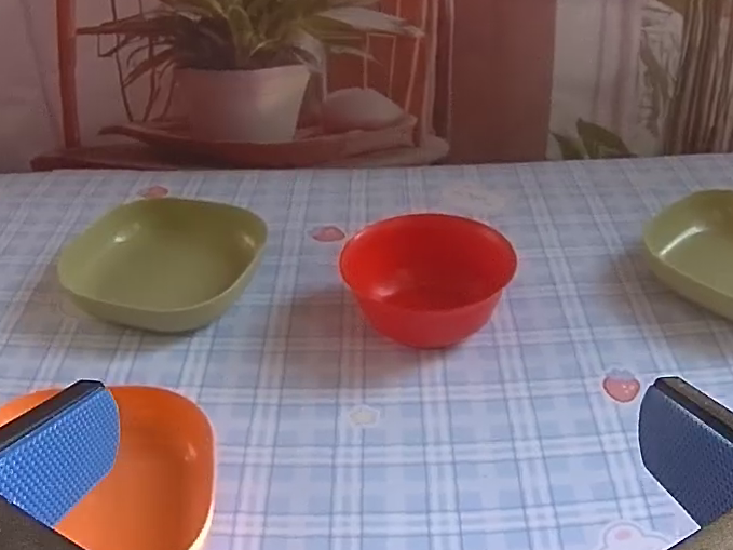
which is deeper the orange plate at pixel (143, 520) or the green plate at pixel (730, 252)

The green plate

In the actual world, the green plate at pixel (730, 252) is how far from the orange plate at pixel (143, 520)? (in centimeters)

Roughly 47.7 cm

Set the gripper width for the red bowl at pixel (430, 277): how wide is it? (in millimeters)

Roughly 112 mm

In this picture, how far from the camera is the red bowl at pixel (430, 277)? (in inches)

Roughly 22.7 in

